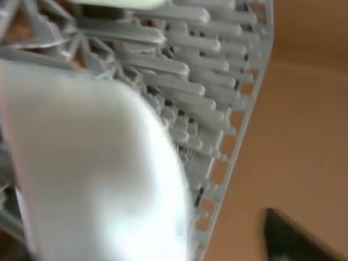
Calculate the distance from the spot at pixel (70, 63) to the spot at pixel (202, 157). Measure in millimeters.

336 mm.

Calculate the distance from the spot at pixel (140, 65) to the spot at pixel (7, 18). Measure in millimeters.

121 mm.

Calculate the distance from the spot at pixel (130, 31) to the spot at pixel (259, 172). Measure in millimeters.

542 mm.

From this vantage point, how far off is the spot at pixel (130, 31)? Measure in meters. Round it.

0.18 m.

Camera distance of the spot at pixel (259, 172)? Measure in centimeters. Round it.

63 cm.

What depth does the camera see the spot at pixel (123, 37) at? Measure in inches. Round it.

7 in.

